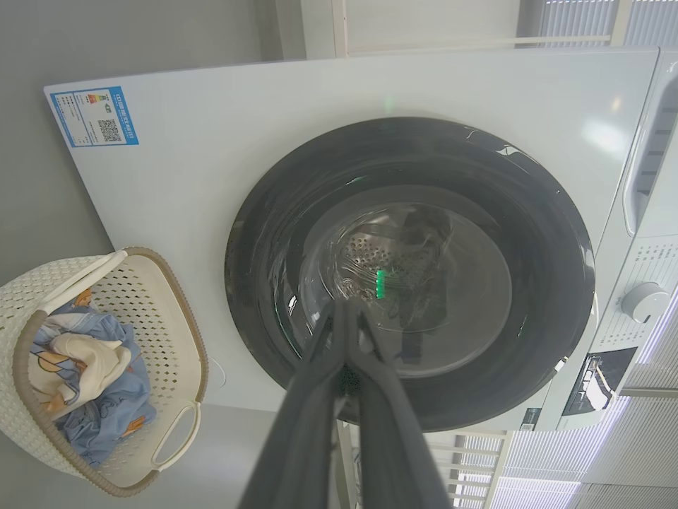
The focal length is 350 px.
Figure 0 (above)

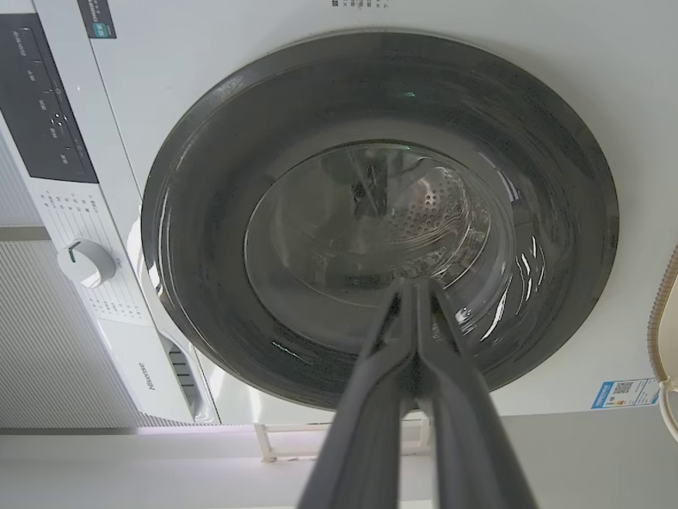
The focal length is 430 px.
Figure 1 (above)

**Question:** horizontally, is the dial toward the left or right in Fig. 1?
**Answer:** left

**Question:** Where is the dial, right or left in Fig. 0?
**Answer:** right

